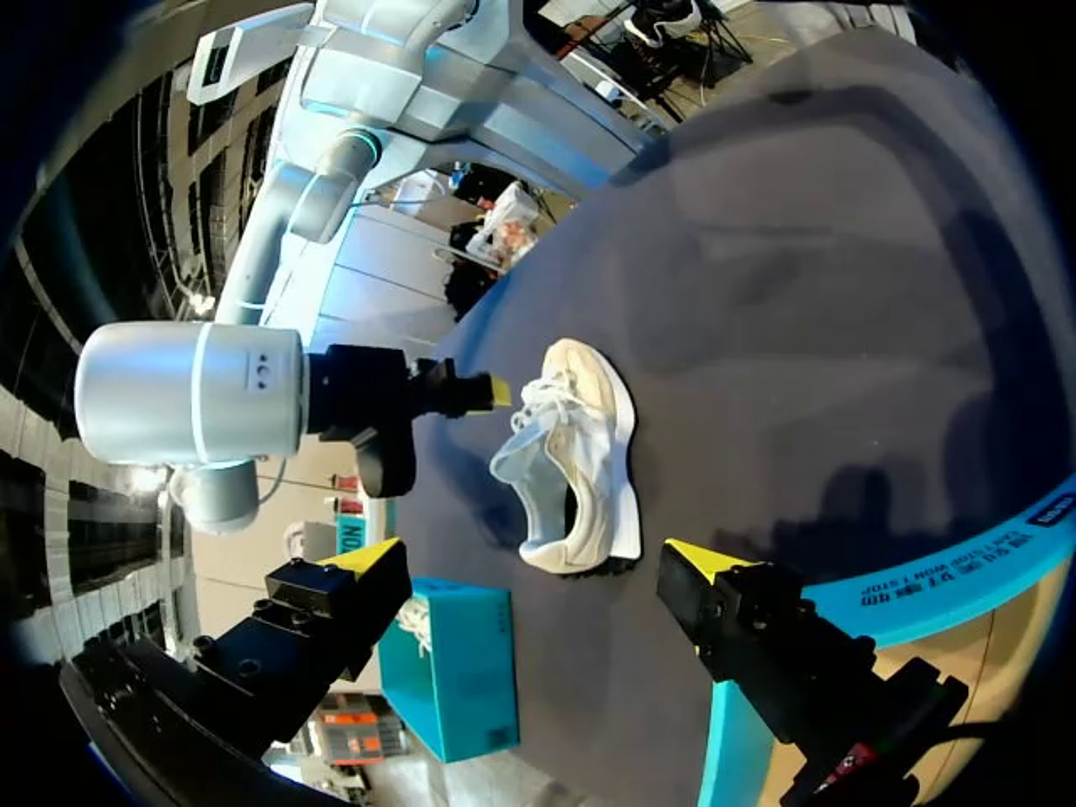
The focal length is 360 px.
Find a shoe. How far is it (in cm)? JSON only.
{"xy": [562, 461], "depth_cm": 33.6}
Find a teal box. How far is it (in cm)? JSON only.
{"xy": [454, 693], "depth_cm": 39.0}
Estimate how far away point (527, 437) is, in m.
0.35
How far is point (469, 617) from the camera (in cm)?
45.8
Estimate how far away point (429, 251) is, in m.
2.75
